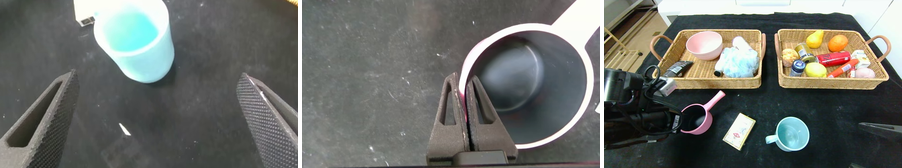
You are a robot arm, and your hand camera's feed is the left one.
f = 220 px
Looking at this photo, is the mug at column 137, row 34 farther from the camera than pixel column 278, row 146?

Yes

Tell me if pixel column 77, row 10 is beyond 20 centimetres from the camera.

Yes

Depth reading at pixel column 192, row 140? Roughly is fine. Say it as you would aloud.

Twenty-six centimetres

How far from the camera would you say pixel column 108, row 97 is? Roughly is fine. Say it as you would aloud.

Thirty centimetres

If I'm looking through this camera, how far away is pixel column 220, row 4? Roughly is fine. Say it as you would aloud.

Thirty-two centimetres

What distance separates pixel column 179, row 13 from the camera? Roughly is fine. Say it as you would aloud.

Thirty-three centimetres

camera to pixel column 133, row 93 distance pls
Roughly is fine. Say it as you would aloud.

Thirty centimetres

